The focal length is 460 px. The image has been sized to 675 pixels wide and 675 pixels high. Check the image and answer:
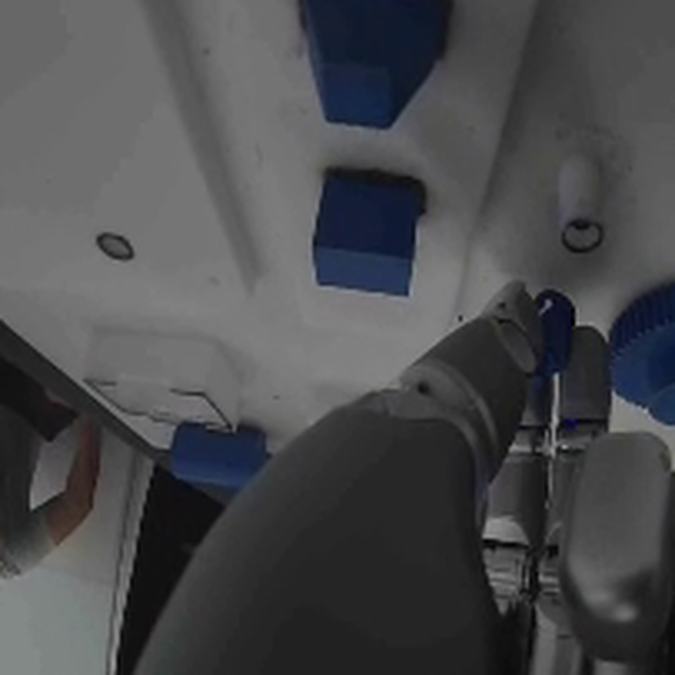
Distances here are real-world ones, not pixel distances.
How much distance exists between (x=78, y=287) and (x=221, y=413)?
0.083 metres

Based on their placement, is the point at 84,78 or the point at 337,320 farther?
the point at 337,320

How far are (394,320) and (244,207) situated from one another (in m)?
0.054

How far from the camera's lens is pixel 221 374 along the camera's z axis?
0.212 metres

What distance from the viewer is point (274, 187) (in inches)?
4.28

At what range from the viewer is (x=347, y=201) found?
0.099m

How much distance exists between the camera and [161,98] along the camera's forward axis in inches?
3.67

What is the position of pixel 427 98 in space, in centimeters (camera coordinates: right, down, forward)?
(1.5, -3.6, 8.2)

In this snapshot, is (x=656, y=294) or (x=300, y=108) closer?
(x=300, y=108)

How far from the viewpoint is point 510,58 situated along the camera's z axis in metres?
0.071

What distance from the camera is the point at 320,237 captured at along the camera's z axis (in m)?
0.097

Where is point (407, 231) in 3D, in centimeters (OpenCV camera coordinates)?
(1.4, -1.8, 9.5)

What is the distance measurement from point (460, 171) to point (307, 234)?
4.3 cm

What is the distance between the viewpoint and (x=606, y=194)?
3.79 inches

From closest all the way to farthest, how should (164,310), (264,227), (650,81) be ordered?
(650,81), (264,227), (164,310)

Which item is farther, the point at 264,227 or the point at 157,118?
the point at 264,227

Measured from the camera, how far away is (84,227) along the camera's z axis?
134 mm

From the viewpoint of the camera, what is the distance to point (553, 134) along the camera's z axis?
0.089 m

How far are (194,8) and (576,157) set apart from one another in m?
0.083

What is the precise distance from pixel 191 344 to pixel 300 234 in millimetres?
104

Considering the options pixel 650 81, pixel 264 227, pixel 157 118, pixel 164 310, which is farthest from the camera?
pixel 164 310

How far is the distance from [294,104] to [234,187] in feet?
0.129

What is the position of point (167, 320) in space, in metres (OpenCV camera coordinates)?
(-0.073, -0.008, 0.195)
